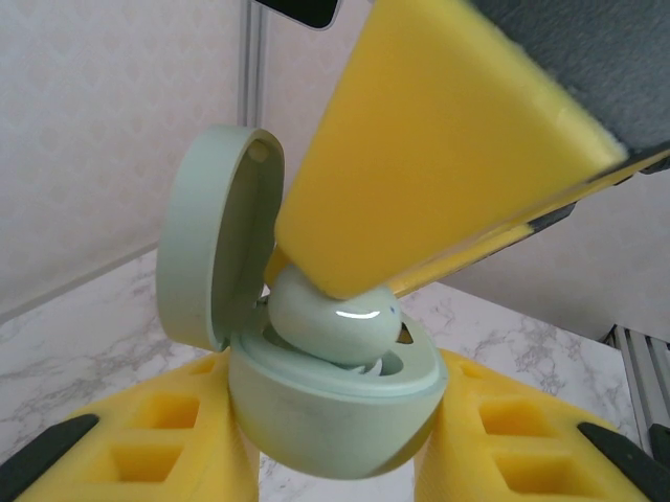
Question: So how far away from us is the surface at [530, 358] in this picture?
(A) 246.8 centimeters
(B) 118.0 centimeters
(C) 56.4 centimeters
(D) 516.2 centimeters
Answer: C

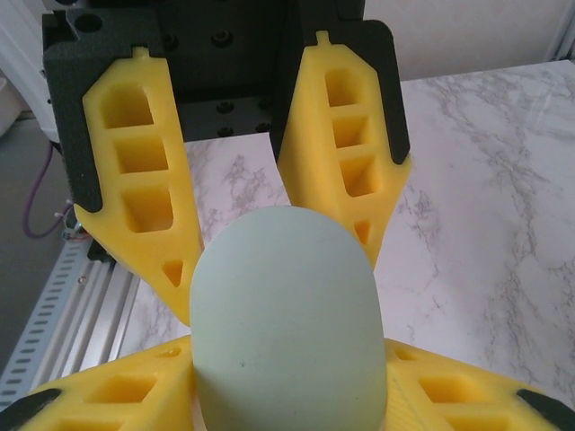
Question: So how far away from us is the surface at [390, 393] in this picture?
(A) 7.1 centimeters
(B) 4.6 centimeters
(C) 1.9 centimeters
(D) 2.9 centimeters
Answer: A

